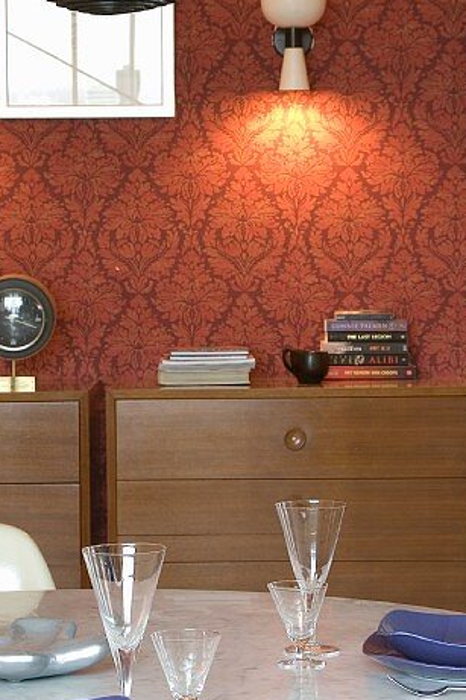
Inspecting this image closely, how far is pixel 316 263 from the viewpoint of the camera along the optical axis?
479 centimetres

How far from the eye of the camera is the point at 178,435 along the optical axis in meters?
4.30

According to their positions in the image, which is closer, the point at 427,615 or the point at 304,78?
the point at 427,615

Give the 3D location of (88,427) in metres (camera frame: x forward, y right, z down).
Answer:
(4.36, -0.37, 0.20)

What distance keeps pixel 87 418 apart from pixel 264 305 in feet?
2.40

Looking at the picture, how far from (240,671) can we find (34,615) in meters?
0.50

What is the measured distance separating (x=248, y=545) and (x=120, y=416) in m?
0.46

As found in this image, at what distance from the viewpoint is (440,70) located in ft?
15.7

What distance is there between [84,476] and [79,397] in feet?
0.66

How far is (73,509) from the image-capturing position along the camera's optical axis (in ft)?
14.1

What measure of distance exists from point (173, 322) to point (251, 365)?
1.46 feet

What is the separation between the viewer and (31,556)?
305 cm

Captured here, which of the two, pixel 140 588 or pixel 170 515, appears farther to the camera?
pixel 170 515

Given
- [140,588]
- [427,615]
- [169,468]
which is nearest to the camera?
[140,588]

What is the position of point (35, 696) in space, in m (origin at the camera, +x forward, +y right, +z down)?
(2.03, -0.23, 0.41)

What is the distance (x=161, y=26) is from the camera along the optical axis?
15.6 feet

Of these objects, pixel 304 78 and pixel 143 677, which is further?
pixel 304 78

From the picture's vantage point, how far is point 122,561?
6.28ft

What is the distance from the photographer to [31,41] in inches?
187

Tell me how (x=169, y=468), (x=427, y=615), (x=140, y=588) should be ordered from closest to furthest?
1. (x=140, y=588)
2. (x=427, y=615)
3. (x=169, y=468)

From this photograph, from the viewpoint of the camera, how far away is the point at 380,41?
4.77m

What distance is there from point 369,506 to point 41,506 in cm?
83

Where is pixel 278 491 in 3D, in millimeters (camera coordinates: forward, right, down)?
(4302, 115, 355)
